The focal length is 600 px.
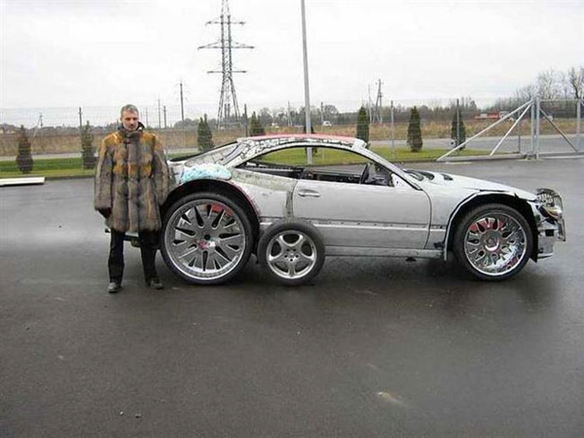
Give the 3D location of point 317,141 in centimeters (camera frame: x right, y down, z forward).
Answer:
(25, -78, 603)

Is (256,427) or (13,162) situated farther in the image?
(13,162)

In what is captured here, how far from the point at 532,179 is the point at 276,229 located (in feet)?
36.8

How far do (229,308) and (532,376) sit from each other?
251cm

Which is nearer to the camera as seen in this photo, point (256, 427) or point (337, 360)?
point (256, 427)

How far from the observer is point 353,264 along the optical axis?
6691mm

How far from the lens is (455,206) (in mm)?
5773

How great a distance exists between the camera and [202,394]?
3551 millimetres

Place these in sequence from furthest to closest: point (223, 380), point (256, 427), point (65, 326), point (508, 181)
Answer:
point (508, 181)
point (65, 326)
point (223, 380)
point (256, 427)

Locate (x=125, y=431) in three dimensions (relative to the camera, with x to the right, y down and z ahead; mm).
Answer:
(-870, 1113, 3145)

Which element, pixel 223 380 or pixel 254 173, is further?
pixel 254 173

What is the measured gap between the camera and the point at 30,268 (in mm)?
6664

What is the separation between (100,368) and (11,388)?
0.54 m

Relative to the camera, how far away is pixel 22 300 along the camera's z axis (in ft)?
18.0

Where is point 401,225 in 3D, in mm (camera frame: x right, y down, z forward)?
(1052, 60, 5777)

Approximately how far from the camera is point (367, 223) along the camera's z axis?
5785mm

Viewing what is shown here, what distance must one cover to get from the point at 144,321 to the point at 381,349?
1932 millimetres

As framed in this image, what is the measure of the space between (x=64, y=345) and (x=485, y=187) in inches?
162

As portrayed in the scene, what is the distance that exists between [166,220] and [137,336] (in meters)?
1.57

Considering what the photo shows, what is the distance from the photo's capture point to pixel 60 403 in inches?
136

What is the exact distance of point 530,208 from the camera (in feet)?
19.3

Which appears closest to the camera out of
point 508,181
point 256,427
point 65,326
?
point 256,427

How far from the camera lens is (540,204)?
5949mm
